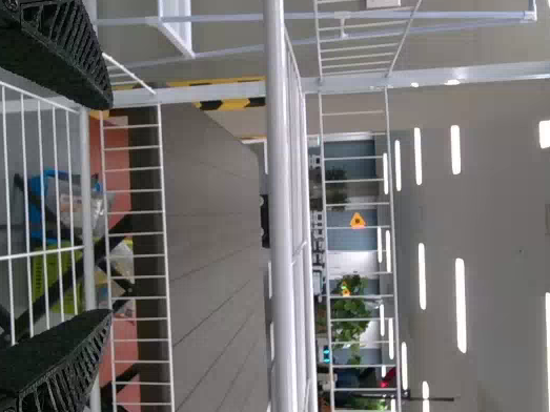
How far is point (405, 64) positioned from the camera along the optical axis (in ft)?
4.772

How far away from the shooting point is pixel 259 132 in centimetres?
218.2

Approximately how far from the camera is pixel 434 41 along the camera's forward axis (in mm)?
1439

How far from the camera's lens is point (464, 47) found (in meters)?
1.423

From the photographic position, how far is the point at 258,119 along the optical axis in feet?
6.119

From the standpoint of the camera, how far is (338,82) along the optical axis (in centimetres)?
47.7

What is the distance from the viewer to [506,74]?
454 millimetres

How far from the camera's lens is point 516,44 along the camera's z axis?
1396 mm

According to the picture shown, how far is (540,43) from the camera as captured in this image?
54.52 inches
